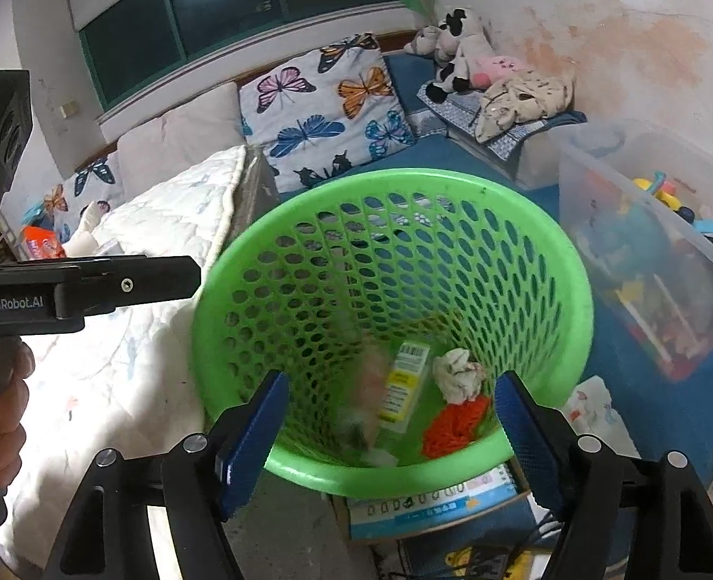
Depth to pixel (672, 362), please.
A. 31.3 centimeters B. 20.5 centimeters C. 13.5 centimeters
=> A
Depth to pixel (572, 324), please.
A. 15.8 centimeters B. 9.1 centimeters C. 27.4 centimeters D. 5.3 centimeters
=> A
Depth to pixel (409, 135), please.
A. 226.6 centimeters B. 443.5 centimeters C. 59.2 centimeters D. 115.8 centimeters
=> D
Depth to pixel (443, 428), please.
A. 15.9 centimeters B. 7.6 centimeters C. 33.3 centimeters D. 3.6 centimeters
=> C
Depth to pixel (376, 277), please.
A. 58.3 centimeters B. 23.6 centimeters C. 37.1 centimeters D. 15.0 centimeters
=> C
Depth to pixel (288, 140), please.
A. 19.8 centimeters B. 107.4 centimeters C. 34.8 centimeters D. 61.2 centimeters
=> B
